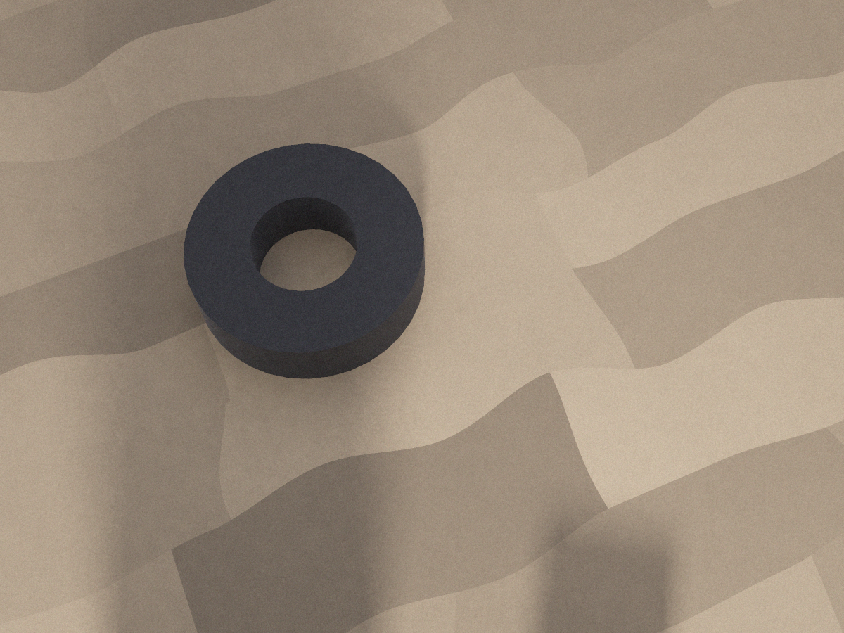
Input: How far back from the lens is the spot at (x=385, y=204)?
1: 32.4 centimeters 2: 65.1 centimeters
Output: 1
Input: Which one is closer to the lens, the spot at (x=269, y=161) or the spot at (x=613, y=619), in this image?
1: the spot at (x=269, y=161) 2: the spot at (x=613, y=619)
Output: 2
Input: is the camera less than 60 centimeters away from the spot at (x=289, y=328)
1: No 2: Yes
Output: 2
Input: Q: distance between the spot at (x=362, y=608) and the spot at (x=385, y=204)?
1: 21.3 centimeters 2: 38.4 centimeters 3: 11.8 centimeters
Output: 3
